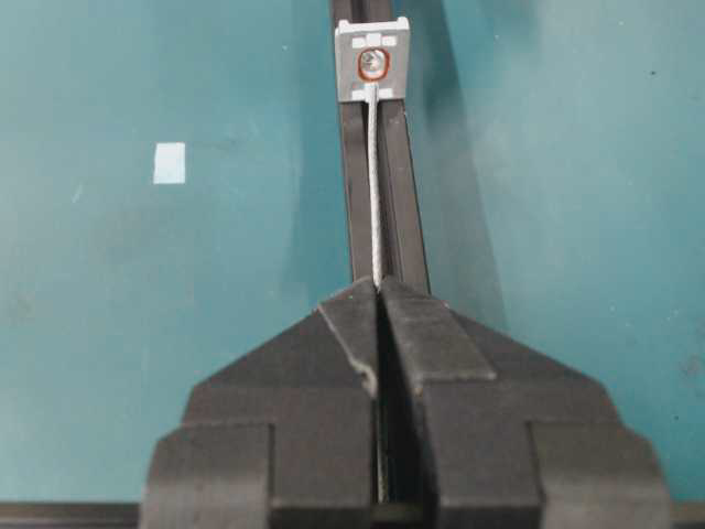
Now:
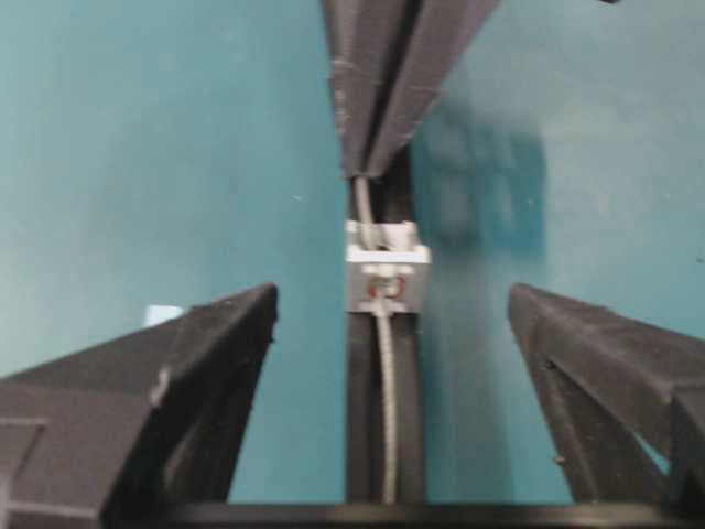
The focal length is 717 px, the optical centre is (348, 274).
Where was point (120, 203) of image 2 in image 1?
[120, 62]
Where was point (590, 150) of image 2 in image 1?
out of view
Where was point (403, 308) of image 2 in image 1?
[390, 93]
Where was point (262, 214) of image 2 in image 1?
[253, 62]
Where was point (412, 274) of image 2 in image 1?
[395, 46]
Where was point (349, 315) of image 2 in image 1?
[342, 105]
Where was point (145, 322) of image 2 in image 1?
[154, 156]
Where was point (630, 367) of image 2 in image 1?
on the gripper
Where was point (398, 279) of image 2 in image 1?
[383, 52]
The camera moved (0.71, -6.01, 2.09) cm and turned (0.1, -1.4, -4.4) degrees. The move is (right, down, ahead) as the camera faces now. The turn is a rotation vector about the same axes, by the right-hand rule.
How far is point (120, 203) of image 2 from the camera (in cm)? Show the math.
Match in image 1: (120, 62)
Lens distortion: small
Corrected for the turn = (120, 62) rotated by (-0.1, 1.4, 4.4) degrees = (156, 49)
Disparity in y = 49 - 203 = -154 px
Pixels from centre = 49 - 274 = -225 px
Depth = (focal length · move down - pixels from centre · move ahead) / disparity = (717 · (-6.01) - (-225) · 2.09) / (-154) = (-4309.17 - (-470.25)) / (-154) = -3838.92 / (-154) = 24.9 cm
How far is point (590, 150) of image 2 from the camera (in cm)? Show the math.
Match in image 1: out of view, so can't triangulate
Depth ≈ 26.5 cm
